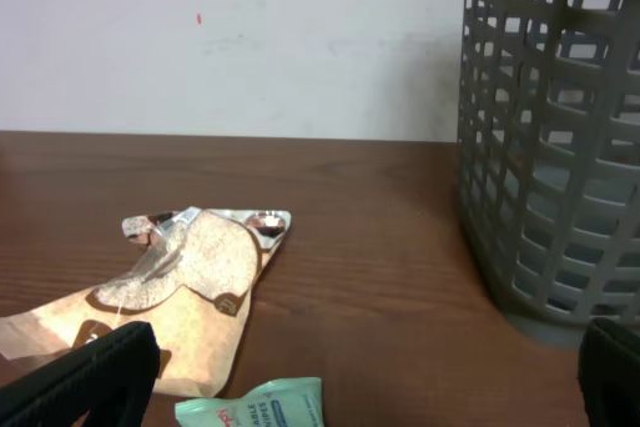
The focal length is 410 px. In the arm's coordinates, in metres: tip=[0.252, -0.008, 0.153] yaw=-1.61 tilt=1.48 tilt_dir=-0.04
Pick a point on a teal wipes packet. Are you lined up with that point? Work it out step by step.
Teal wipes packet: pixel (280, 403)
Spot straight below the gripper: below the picture
Offset right in the picture ≈ -0.034 m
Offset up in the picture ≈ 0.070 m
Picture right, in the arm's axes = (cos(yaw), sin(yaw)) = (cos(-1.61), sin(-1.61)) = (-0.039, -0.999)
Picture up, in the arm's axes = (-sin(yaw), cos(yaw)) = (0.999, -0.039)
Move = offset right × picture right + offset up × picture up = -0.034 × (-0.039, -0.999) + 0.070 × (0.999, -0.039) = (0.071, 0.031) m
Goal = tip + move = (0.252, -0.008) + (0.071, 0.031) = (0.323, 0.023) m
Length of the move = √(0.071² + 0.031²) = 0.077 m
Lined up (within 0.02 m)? 0.077 ≥ 0.02, so no
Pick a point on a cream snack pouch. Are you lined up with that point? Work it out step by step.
Cream snack pouch: pixel (184, 291)
Spot straight below the gripper: below the picture
Offset right in the picture ≈ -0.123 m
Offset up in the picture ≈ 0.165 m
Picture right, in the arm's axes = (cos(yaw), sin(yaw)) = (cos(-1.61), sin(-1.61)) = (-0.039, -0.999)
Picture up, in the arm's axes = (-sin(yaw), cos(yaw)) = (0.999, -0.039)
Move = offset right × picture right + offset up × picture up = -0.123 × (-0.039, -0.999) + 0.165 × (0.999, -0.039) = (0.170, 0.116) m
Goal = tip + move = (0.252, -0.008) + (0.170, 0.116) = (0.422, 0.108) m
Length of the move = √(0.170² + 0.116²) = 0.206 m
Lined up (within 0.02 m)? 0.206 ≥ 0.02, so no
